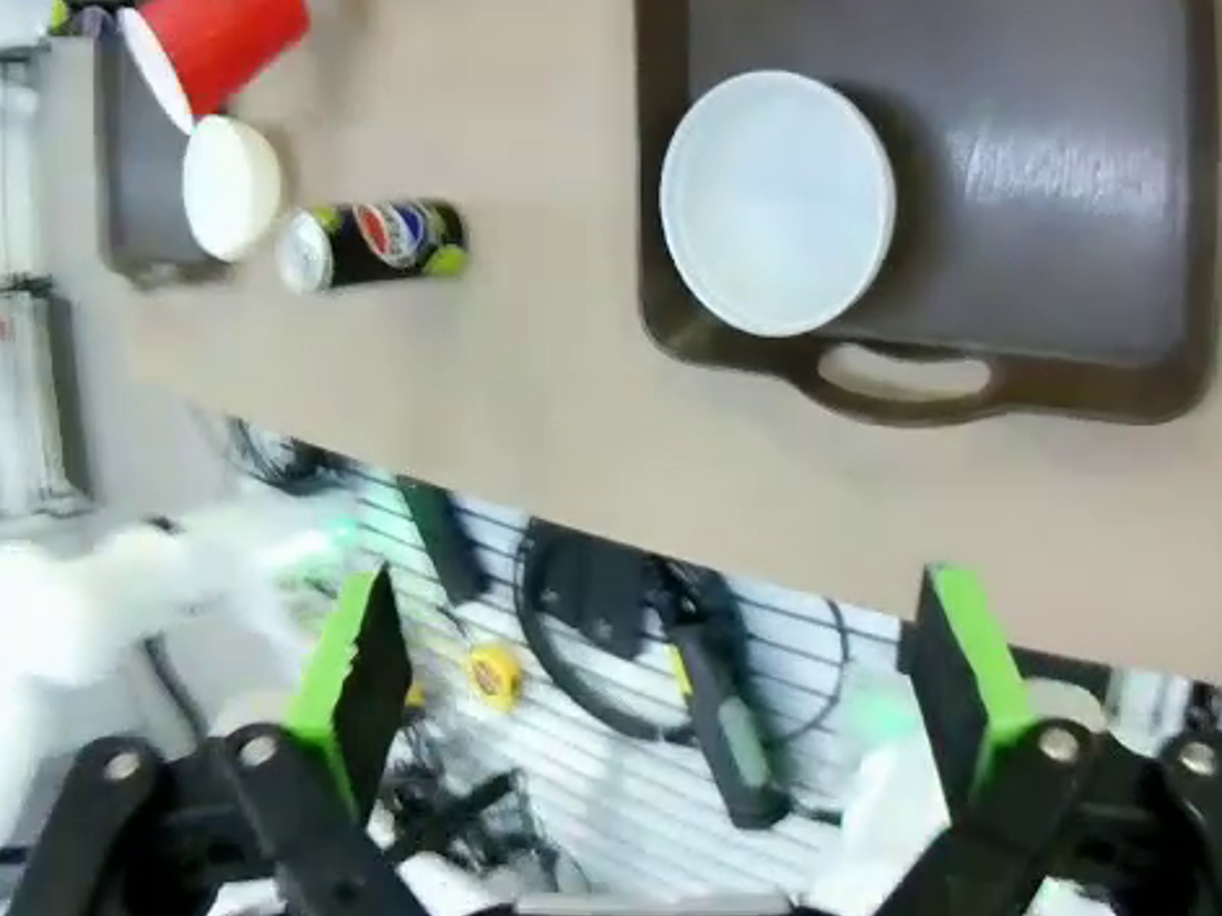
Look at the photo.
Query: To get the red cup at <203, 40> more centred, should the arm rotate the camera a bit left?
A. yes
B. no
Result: A.
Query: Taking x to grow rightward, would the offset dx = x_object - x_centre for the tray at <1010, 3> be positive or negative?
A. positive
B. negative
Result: A.
